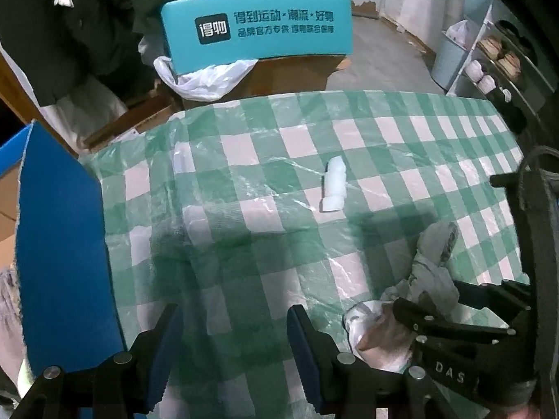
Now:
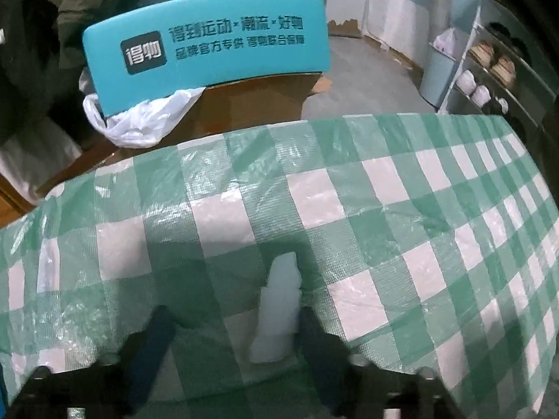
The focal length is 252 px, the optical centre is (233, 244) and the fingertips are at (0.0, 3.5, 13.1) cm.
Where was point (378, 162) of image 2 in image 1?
[385, 119]
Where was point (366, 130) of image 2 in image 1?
[377, 99]
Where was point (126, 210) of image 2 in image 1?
[238, 129]
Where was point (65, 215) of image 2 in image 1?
[192, 129]
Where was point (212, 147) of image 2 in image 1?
[289, 100]
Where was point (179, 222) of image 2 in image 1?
[273, 138]
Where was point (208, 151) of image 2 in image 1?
[287, 102]
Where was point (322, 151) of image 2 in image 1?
[351, 109]
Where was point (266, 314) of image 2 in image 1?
[329, 184]
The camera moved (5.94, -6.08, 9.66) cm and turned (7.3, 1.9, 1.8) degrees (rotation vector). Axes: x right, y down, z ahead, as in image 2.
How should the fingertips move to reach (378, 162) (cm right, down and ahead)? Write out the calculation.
Match in image 1: (385, 119)
Lens distortion: too large to triangulate
Depth by eye ≈ 15.2 cm
Right of the camera ≈ 10.4 cm
Down from the camera ≈ -5.8 cm
Offset = (right, down, depth) - fingertips = (10.4, -5.8, 15.2) - (0.0, 3.5, 13.1) = (10.4, -9.3, 2.1) cm
Would closing now pinch that exact spot? no
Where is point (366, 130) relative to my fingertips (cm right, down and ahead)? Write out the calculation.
Match in image 1: (377, 99)
Lens distortion: too large to triangulate
Depth by eye ≈ 15.4 cm
Right of the camera ≈ 9.9 cm
Down from the camera ≈ -8.4 cm
Offset = (right, down, depth) - fingertips = (9.9, -8.4, 15.4) - (0.0, 3.5, 13.1) = (9.9, -11.9, 2.3) cm
Would closing now pinch that exact spot? no
